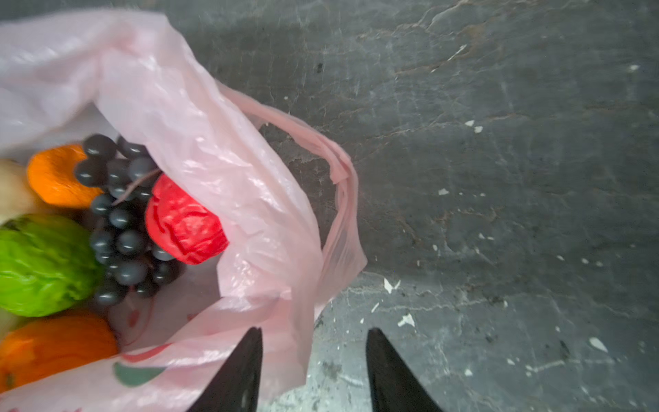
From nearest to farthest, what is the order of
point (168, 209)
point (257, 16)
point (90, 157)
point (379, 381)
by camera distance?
point (379, 381), point (168, 209), point (90, 157), point (257, 16)

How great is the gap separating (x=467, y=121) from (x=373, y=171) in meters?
0.08

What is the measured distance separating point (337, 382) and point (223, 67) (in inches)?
10.64

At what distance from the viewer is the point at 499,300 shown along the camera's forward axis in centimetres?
15.5

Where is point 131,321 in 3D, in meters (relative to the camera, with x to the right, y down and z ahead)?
(-0.160, 0.094, 0.201)

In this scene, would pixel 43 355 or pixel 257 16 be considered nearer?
pixel 43 355

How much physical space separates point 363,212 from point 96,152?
0.626 feet

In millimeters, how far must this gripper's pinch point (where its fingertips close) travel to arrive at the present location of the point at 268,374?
33

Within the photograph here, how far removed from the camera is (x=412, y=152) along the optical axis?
0.18 meters

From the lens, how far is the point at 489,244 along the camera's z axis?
0.16 m

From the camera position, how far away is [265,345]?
108mm

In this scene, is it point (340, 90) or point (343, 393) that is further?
point (340, 90)

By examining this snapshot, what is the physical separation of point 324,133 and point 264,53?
0.320ft

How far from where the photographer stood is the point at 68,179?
0.584 ft

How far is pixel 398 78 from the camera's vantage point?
190 mm

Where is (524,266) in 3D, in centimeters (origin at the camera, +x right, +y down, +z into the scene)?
(14.2, 3.8, 15.5)

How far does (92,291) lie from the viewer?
0.19 m

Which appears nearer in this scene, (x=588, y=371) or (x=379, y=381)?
(x=379, y=381)

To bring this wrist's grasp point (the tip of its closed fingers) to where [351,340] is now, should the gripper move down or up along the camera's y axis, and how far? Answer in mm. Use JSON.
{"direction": "down", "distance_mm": 40}

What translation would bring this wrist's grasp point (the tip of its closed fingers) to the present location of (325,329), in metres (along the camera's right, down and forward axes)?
(0.009, 0.034, 0.076)

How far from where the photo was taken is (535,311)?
0.493ft

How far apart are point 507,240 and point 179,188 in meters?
0.21

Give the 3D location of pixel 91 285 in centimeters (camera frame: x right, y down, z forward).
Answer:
(-18.1, 6.0, 18.7)

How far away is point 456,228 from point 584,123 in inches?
4.40

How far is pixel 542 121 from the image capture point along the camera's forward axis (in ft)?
0.55

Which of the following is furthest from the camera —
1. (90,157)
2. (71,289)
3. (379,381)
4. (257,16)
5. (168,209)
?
(257,16)

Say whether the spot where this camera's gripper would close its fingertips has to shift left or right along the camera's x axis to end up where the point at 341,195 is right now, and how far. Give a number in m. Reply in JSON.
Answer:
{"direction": "right", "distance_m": 0.022}
